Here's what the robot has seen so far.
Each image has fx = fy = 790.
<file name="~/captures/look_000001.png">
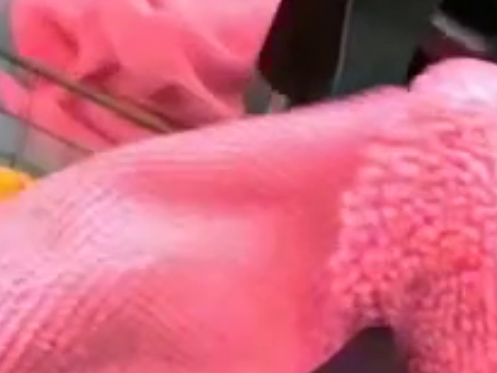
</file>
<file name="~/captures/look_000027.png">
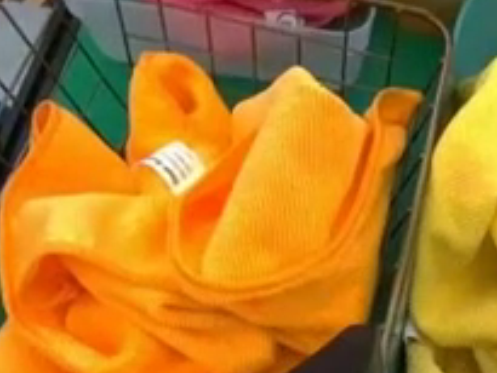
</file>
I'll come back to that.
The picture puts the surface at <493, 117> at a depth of 0.34 metres.
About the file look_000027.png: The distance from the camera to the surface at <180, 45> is 0.51 metres.
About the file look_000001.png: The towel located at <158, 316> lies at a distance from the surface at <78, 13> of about 0.43 metres.
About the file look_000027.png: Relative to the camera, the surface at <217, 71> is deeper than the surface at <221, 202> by 0.19 metres.
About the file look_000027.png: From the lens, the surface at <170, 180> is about 0.35 metres away.
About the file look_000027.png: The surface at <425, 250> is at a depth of 0.36 metres.
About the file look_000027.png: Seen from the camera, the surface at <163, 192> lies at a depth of 0.35 metres.
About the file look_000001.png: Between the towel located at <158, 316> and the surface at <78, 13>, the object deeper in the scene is the surface at <78, 13>.
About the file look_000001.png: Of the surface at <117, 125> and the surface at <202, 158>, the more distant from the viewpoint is the surface at <117, 125>.
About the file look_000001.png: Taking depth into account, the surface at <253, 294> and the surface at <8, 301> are 0.04 metres apart.
